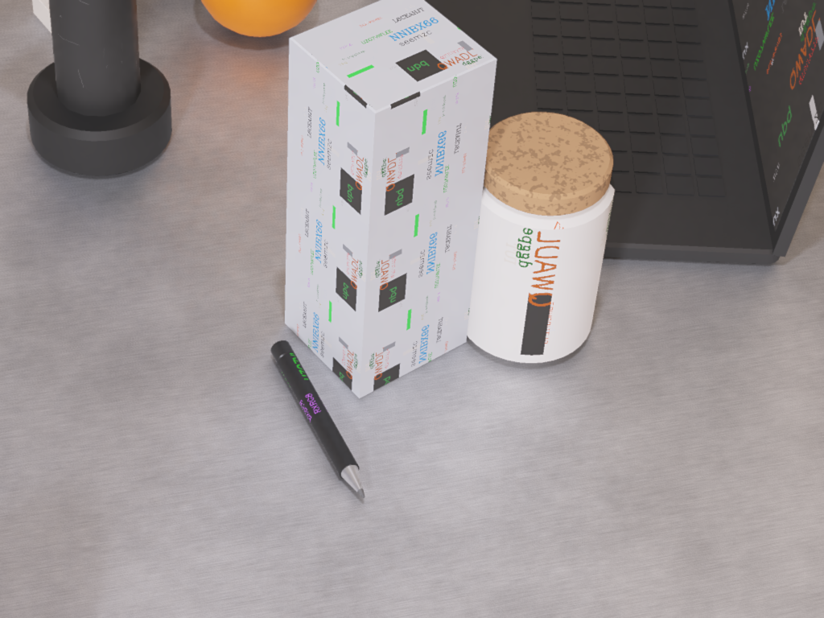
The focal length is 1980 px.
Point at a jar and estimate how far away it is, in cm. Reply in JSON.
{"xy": [540, 236], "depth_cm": 103.4}
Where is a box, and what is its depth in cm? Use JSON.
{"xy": [384, 187], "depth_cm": 98.0}
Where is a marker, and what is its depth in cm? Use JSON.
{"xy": [317, 414], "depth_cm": 105.8}
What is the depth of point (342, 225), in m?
1.01
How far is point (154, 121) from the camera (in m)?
1.19
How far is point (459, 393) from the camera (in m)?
1.09
